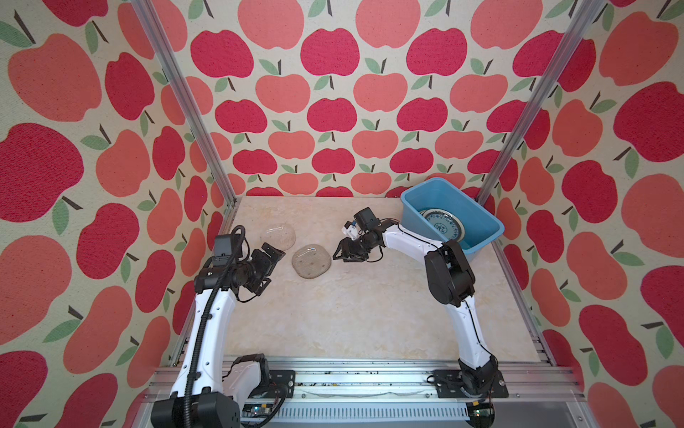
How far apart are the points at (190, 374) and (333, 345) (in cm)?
50.4
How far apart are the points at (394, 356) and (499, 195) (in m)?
0.82
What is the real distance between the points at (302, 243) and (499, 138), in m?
0.89
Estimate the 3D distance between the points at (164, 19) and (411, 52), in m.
0.73
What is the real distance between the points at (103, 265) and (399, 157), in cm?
101.9
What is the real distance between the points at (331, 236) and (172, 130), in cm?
66.7
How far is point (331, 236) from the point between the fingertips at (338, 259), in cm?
15.3
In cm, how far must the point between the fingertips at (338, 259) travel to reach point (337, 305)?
16.2
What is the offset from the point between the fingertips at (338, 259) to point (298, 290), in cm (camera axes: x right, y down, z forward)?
-14.6, 10.8, -2.3
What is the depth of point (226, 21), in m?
0.76
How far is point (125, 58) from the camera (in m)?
0.66
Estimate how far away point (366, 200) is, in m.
1.23
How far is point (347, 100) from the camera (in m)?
0.93
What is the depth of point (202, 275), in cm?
52.4
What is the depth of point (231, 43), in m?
0.80
